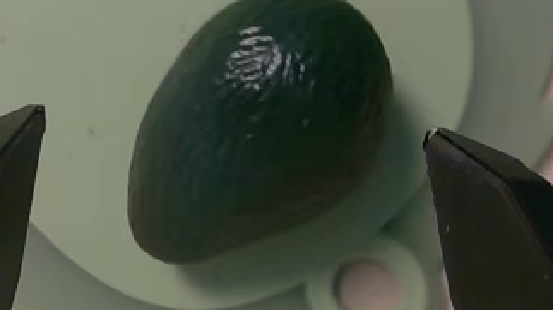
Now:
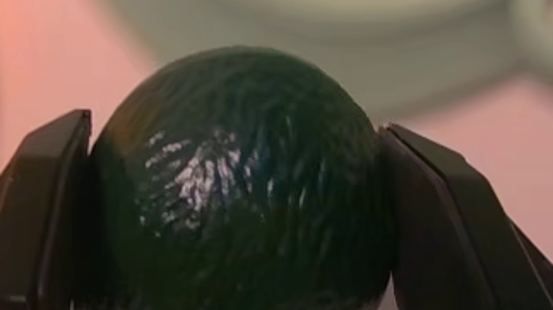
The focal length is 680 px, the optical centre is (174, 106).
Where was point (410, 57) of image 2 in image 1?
out of view
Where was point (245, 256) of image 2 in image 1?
moved
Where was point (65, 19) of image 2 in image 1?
out of view
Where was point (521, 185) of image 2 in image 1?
out of view
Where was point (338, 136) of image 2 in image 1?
on the gripper
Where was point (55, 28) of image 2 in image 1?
out of view
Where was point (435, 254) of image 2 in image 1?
on the gripper
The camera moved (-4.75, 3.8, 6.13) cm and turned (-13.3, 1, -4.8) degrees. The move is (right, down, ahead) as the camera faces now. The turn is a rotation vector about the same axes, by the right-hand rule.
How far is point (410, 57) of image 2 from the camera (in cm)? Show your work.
Same point in image 1: out of view, so can't triangulate
Estimated depth ≈ 17.7 cm
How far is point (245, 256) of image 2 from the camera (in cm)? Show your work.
Same point in image 1: it moved, so can't triangulate
Estimated depth ≈ 10.0 cm
